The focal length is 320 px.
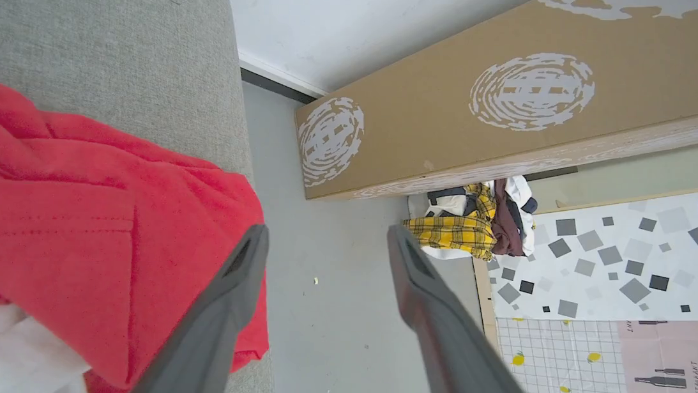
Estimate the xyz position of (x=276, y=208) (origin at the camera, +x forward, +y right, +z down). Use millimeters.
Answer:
(693, -162, 26)

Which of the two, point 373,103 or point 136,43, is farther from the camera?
point 373,103

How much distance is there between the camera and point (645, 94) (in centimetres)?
45.3

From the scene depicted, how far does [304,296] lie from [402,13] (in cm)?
61.3

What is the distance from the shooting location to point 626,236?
154.5 centimetres

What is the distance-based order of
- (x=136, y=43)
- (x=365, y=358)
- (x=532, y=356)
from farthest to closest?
(x=532, y=356)
(x=365, y=358)
(x=136, y=43)

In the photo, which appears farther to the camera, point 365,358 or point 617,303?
point 617,303

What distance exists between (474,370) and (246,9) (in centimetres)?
60.5

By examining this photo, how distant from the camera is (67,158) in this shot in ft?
0.46

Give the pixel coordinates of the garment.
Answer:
[49,220]

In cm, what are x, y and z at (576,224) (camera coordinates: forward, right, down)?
(164.6, 114.9, 14.2)

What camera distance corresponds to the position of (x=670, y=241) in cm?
143.9

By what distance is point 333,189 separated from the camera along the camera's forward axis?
28.29 inches

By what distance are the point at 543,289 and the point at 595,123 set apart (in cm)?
150.9

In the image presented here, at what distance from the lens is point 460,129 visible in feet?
1.95

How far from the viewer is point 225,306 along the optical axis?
7.3 centimetres

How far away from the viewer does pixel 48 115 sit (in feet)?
0.46

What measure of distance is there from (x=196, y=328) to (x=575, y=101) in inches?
23.87
